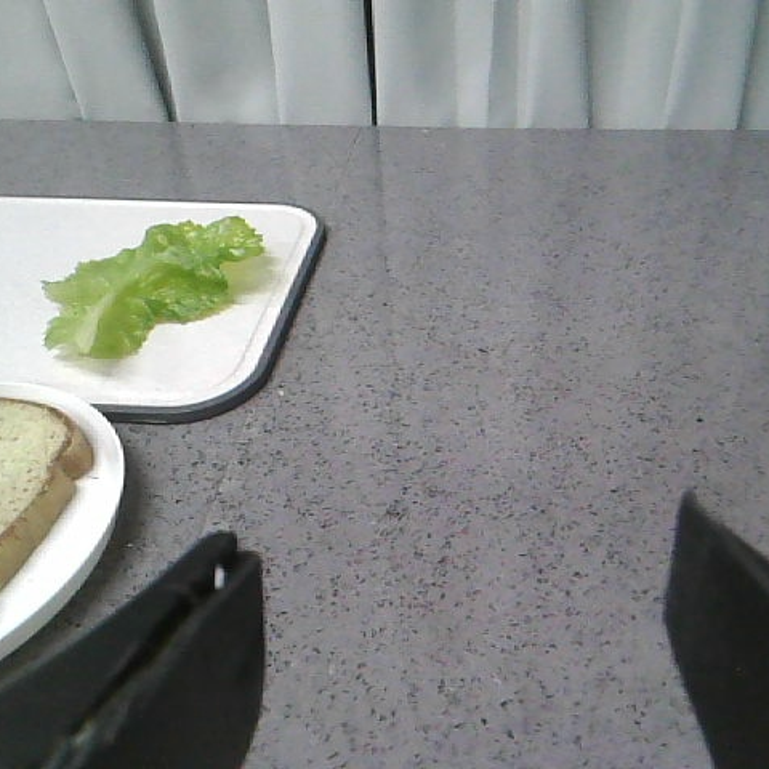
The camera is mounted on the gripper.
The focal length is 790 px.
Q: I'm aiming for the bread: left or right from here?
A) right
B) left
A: B)
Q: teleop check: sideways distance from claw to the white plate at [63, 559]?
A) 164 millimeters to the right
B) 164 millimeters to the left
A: B)
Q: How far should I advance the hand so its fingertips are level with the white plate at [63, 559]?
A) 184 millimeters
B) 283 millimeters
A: A)
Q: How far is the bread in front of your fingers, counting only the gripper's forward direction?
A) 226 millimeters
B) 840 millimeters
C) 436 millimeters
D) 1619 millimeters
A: A)
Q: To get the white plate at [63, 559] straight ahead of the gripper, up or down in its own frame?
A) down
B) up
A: A)
